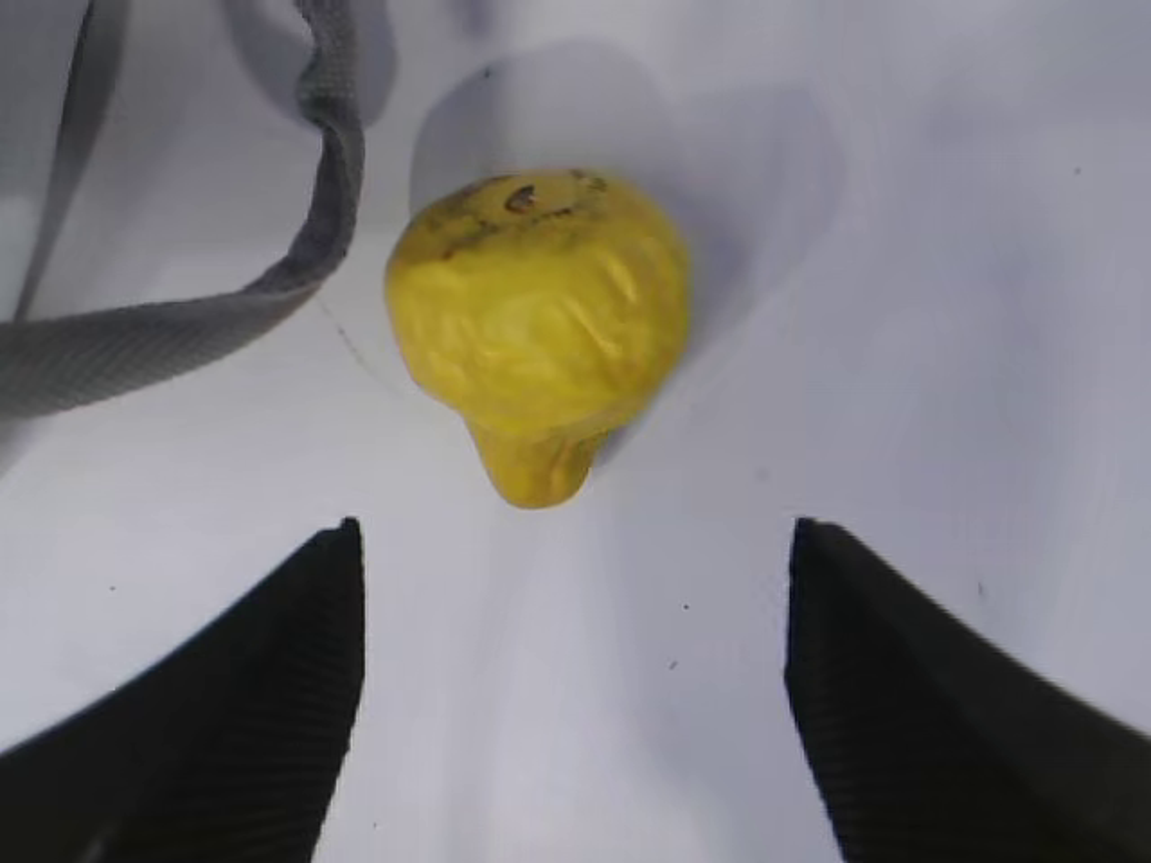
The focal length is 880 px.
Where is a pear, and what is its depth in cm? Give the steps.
Location: (540, 322)
Opposite edges: (436, 398), (671, 222)
Size in pixels = √((671 - 436)² + (398 - 222)²) = 294 px
Real size ≈ 6.8 cm
Depth = focal length · real size / size in pixels = 880 · 6.8 / 294 = 20.4 cm
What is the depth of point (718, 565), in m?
0.268
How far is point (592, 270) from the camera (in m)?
0.189
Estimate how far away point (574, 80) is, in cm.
25.6
